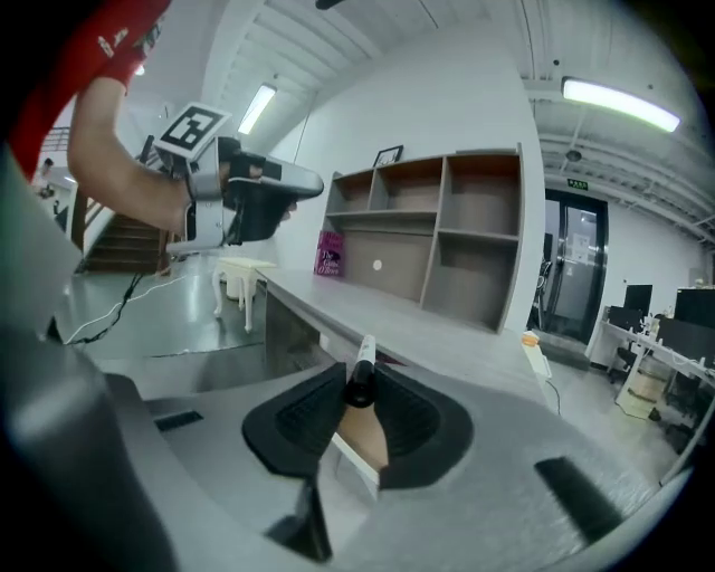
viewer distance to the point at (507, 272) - 18 inches
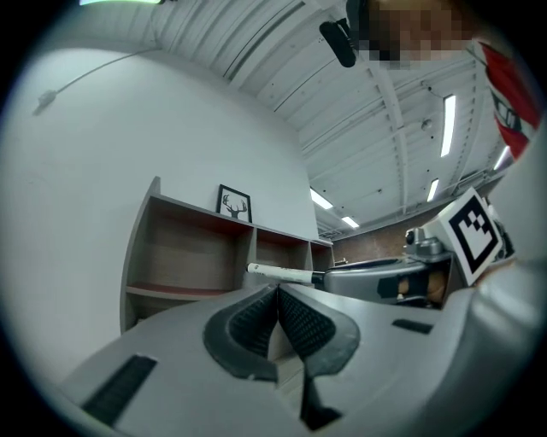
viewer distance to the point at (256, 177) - 28 inches
